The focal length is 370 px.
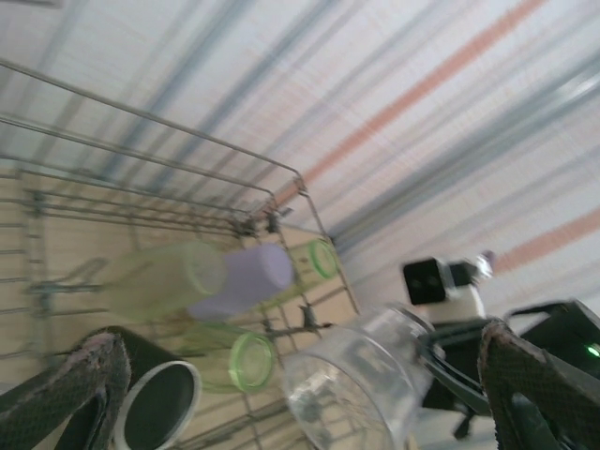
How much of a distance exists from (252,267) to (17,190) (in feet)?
0.955

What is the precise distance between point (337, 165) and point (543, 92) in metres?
0.450

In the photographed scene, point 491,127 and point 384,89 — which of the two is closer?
point 384,89

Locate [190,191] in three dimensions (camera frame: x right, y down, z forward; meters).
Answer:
(-0.186, -0.054, 0.644)

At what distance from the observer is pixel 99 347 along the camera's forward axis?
3.28 inches

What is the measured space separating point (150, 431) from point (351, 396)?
191mm

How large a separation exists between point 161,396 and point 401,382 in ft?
0.672

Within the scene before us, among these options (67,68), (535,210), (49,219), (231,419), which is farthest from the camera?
(535,210)

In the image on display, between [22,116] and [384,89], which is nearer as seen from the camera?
[22,116]

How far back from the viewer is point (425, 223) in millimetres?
900

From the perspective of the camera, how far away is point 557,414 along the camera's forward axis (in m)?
0.065

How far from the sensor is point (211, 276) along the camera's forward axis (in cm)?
37.8

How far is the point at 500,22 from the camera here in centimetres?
55.6

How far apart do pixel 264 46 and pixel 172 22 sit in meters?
0.115

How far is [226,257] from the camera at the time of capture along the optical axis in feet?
1.518

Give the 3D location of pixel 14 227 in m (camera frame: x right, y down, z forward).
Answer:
(-0.311, 0.005, 0.399)

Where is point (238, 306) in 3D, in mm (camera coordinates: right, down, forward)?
(-72, 104, 455)

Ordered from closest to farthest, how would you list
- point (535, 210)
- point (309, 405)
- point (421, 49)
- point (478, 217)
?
point (309, 405) < point (421, 49) < point (535, 210) < point (478, 217)

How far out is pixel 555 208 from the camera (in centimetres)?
74.1

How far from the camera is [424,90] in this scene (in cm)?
63.5

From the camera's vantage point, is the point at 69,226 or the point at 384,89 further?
the point at 384,89

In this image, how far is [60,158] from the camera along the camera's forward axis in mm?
493

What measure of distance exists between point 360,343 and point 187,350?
0.900 feet
